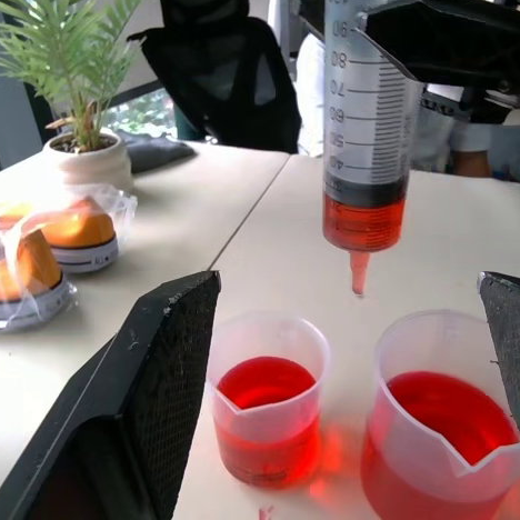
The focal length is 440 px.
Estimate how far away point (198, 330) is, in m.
0.086
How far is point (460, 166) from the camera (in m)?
1.055
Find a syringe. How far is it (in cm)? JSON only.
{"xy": [370, 100], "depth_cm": 16.5}
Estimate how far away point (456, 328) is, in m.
0.274
